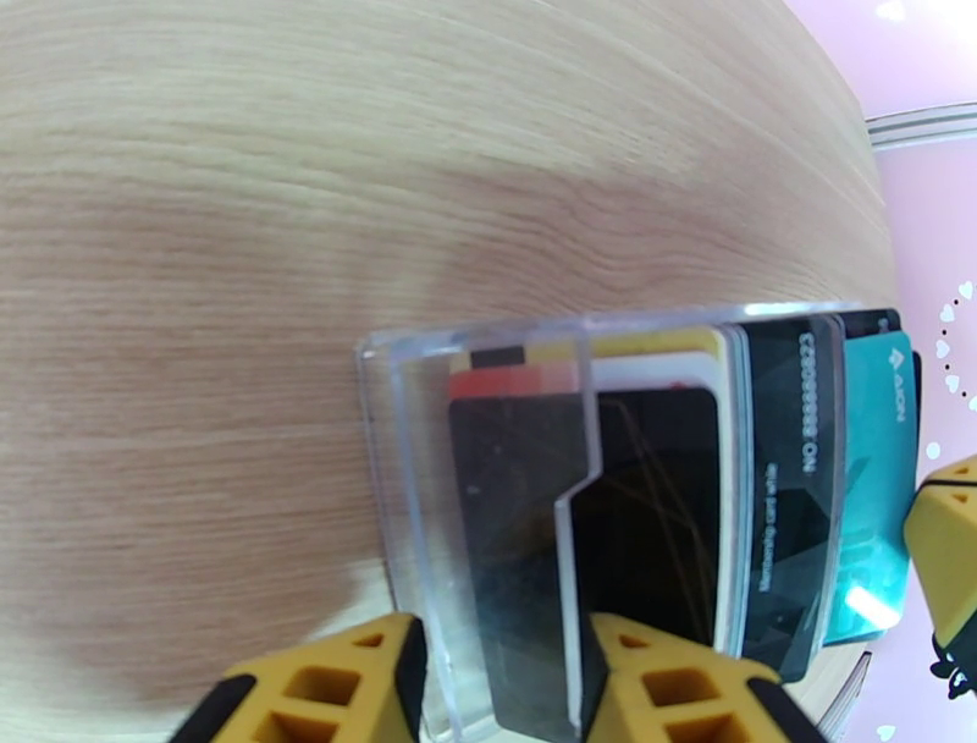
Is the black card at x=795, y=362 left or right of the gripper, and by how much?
56 mm right.

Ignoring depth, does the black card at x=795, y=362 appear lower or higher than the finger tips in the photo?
Higher.

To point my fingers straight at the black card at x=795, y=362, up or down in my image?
Up.

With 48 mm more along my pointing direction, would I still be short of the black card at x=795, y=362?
Nope.

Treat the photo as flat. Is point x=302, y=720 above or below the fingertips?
Below.

